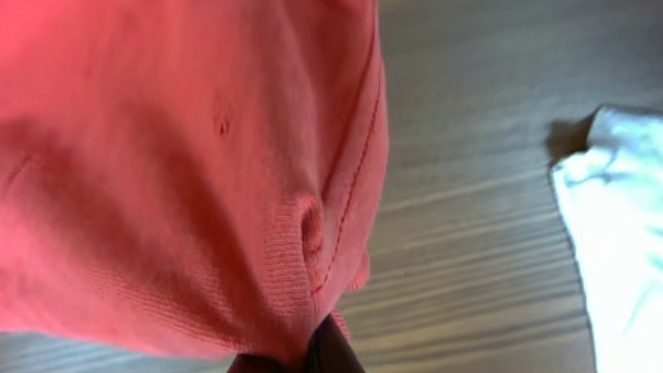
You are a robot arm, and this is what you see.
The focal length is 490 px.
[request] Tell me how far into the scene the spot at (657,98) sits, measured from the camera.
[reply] 28.6 cm
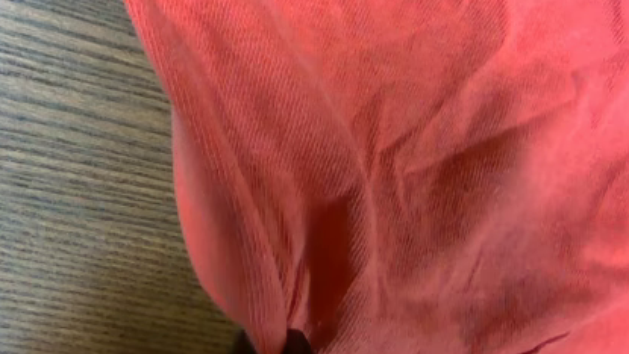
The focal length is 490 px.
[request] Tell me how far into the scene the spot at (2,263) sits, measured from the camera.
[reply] 10.1 cm
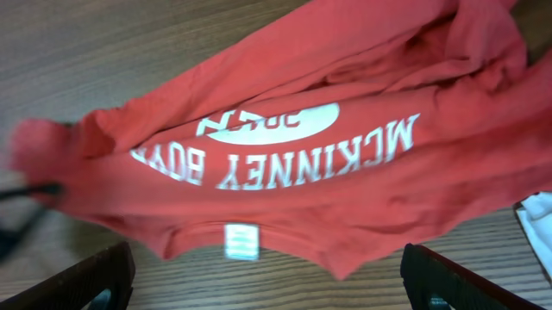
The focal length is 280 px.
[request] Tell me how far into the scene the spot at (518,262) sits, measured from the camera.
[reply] 25.3 cm
